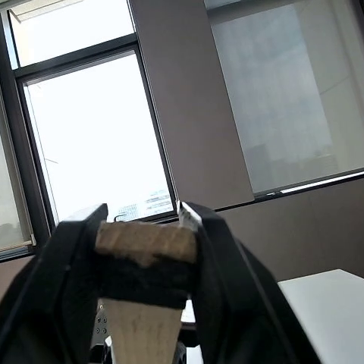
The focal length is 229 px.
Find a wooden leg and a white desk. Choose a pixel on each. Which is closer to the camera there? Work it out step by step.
Wooden leg: pixel (138, 333), depth ≈ 9.4 cm
White desk: pixel (340, 291), depth ≈ 64.0 cm
Comparison: 9.4 < 64.0
Closer to the camera: wooden leg
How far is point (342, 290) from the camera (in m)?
0.64
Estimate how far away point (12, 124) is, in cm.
162.0
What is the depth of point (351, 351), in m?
0.44
